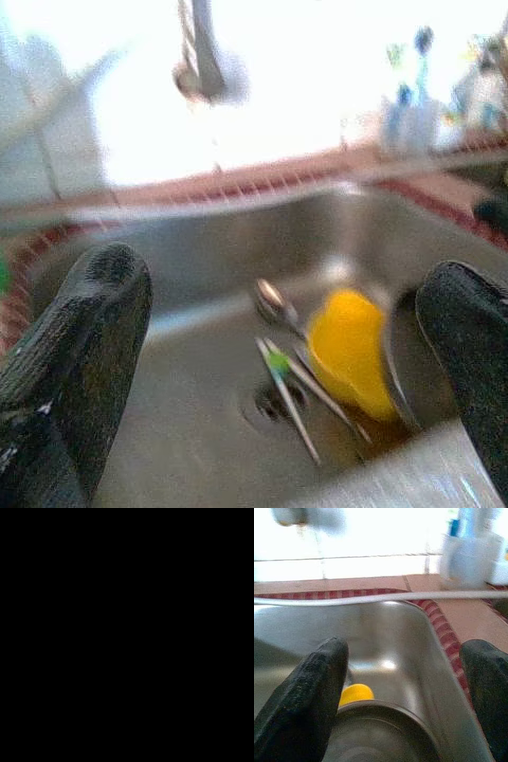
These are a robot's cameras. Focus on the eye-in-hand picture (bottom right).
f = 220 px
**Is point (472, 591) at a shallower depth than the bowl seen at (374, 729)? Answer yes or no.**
no

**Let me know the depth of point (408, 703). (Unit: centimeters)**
Maybe 32.0 cm.

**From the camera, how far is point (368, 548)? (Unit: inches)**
That's 14.8 in.

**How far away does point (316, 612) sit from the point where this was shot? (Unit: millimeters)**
Estimated at 330 mm.

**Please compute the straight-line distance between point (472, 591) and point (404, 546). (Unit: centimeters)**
The distance is about 15.1 cm.

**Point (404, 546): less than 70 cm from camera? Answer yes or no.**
yes

